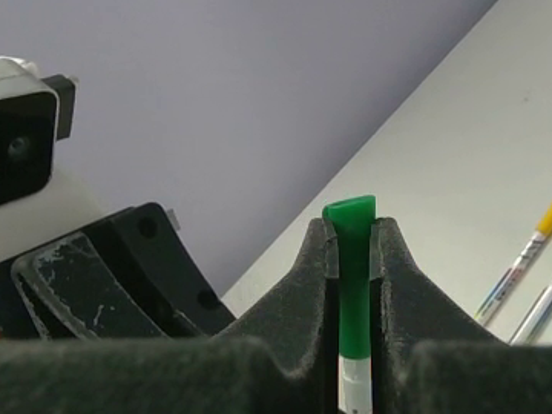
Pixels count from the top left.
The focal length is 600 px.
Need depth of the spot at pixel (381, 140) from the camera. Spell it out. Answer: seventy-seven centimetres
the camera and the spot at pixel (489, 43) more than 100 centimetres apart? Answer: no
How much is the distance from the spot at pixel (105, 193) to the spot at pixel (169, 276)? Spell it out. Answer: fifty-seven centimetres
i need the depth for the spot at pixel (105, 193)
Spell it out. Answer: seventy-six centimetres
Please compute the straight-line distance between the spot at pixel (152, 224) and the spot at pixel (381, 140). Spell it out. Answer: fifty-nine centimetres
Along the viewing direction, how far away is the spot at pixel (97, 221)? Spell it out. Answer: twenty-two centimetres
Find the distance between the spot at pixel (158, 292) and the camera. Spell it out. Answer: twenty centimetres
